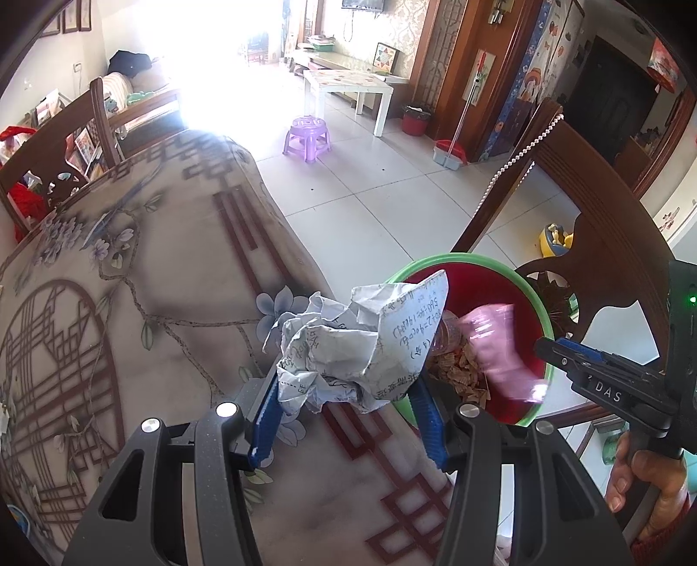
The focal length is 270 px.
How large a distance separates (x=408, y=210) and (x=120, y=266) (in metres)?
1.41

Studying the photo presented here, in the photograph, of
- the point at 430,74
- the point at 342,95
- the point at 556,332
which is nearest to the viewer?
the point at 556,332

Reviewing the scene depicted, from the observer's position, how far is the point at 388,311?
88mm

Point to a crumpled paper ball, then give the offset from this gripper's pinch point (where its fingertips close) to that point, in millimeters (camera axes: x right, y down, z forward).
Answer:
[349,348], offset (0, -16, -41)

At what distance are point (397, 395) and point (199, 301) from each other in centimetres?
22.6

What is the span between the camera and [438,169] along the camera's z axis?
66.83 inches

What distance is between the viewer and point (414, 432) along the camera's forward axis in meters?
0.21

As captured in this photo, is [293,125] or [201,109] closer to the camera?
[293,125]

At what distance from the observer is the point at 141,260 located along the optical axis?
0.26m

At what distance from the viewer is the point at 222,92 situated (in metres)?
2.23

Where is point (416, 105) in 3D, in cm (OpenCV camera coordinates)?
(58.1, -160.7, 182.5)

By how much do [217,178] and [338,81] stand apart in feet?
5.60

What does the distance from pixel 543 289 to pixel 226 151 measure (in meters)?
0.55

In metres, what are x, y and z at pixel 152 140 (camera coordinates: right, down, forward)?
(-1.356, -1.056, 1.247)

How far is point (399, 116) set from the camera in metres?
2.04

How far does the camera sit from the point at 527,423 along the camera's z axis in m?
0.22

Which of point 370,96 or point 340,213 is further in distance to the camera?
point 370,96

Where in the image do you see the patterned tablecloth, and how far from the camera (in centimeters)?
(131, 305), 22.6 centimeters

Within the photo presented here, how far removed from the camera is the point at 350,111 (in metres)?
2.05
